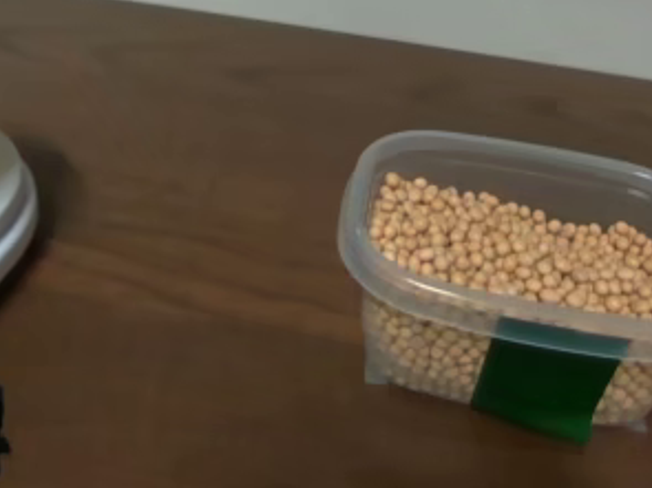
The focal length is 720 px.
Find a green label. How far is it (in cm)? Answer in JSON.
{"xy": [544, 385], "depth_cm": 26.5}
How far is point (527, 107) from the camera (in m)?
0.518
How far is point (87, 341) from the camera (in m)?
0.306
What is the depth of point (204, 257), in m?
0.357
